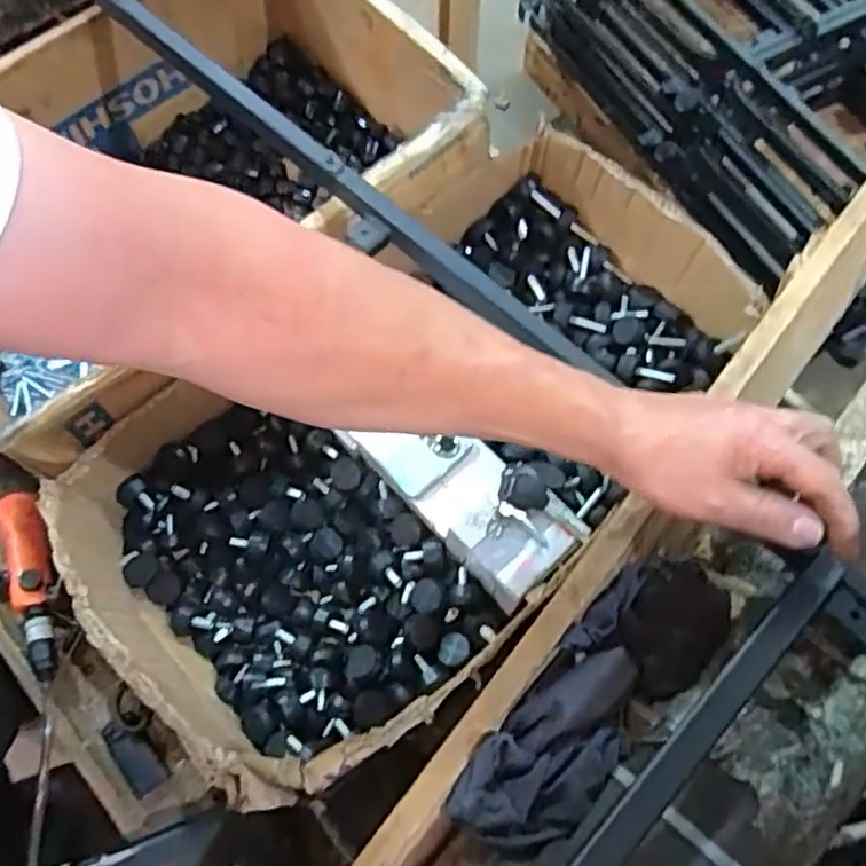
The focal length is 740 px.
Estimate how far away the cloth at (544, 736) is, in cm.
47.7
